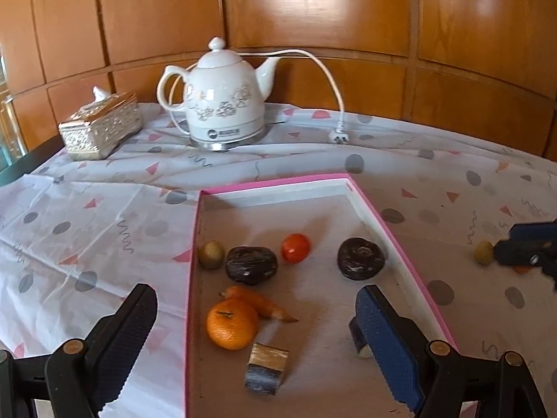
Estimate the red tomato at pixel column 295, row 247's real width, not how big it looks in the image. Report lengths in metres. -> ~0.028 m
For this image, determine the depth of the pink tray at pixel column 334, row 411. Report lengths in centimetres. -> ~15.7 cm
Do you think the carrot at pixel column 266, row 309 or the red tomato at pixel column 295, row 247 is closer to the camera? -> the carrot
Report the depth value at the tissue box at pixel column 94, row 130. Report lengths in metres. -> ~0.501 m
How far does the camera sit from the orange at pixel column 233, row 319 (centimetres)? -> ~19.1 cm
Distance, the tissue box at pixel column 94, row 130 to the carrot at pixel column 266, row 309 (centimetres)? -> ~49.4 cm
